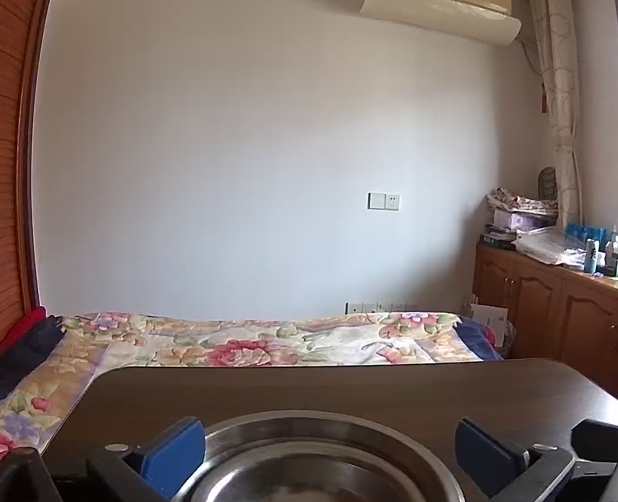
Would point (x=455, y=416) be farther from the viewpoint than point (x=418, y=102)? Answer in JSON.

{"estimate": false}

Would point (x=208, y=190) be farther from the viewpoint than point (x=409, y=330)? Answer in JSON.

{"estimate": true}

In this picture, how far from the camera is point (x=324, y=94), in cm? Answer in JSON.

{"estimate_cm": 213}

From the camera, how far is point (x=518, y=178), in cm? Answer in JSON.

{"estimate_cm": 233}

